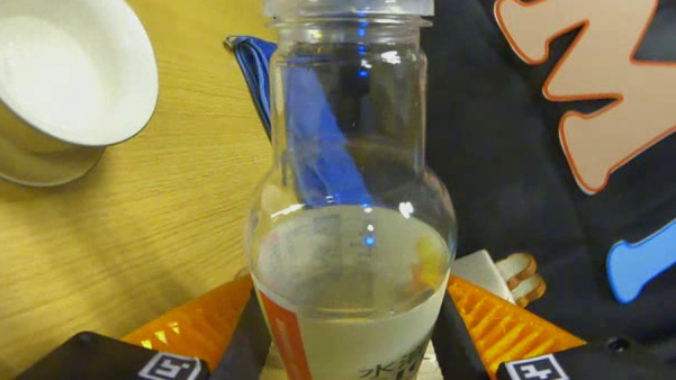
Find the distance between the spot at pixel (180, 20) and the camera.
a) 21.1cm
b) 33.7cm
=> b)
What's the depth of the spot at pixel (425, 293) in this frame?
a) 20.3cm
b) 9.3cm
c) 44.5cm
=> b)
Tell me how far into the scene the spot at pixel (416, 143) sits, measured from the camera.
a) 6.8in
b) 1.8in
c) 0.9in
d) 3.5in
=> d)
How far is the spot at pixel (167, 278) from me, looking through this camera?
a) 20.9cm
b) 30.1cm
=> a)
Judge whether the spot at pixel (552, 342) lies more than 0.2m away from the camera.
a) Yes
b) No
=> b)
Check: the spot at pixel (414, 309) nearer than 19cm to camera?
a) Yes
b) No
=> a)
